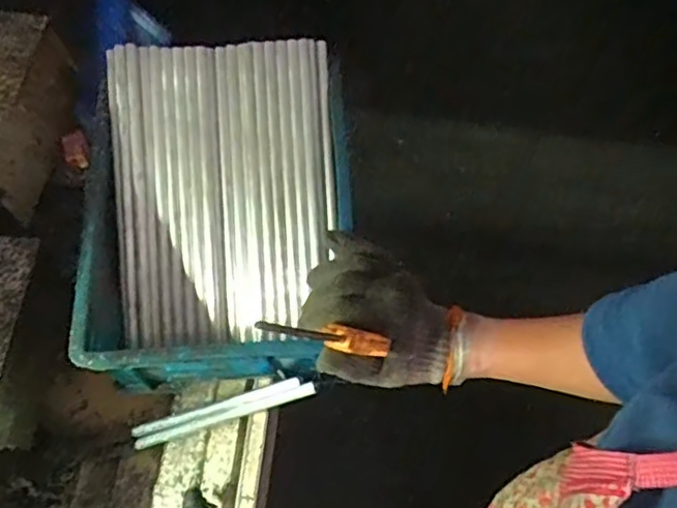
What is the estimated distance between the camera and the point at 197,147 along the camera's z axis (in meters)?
0.675

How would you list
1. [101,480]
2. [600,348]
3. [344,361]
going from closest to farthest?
1. [600,348]
2. [344,361]
3. [101,480]

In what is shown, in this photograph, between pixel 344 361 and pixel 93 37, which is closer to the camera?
pixel 344 361

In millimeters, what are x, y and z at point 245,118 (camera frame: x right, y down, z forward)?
(-97, -142, 675)

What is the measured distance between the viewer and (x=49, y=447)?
0.721 metres

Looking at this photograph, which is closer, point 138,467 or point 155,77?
point 155,77

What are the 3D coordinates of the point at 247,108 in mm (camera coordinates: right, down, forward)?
(-95, -153, 674)

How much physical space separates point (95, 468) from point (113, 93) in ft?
1.379

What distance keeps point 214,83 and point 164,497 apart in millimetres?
462

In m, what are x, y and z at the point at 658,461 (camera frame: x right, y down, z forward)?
(0.133, 0.086, 0.267)

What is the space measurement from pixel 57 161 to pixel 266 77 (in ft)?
1.097

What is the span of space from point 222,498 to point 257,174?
1.170 ft

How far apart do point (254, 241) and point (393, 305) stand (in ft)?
0.609

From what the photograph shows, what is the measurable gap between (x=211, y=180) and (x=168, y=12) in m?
0.949

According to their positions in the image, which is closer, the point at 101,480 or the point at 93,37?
the point at 101,480

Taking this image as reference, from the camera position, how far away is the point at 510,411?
0.653 meters

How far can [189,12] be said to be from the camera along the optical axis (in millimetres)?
1410

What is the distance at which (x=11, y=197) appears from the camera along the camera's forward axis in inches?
29.15

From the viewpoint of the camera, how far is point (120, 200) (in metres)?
0.659

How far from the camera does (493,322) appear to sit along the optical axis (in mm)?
562

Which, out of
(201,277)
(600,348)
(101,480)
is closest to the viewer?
(600,348)

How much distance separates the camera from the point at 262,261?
661mm

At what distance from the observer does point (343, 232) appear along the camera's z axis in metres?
0.586
